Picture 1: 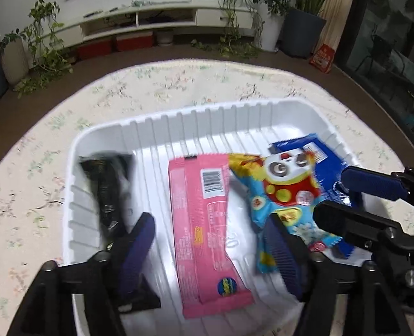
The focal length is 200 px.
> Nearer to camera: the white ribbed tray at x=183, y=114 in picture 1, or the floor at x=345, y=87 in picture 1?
the white ribbed tray
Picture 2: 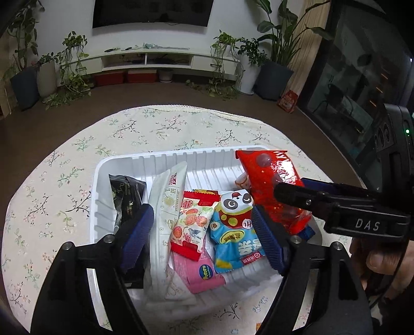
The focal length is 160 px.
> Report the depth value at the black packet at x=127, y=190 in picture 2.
16.5cm
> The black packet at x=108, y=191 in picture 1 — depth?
13.1cm
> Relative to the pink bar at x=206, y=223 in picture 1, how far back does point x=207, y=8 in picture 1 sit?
118.3cm
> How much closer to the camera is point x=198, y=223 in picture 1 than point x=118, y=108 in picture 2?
102.4cm
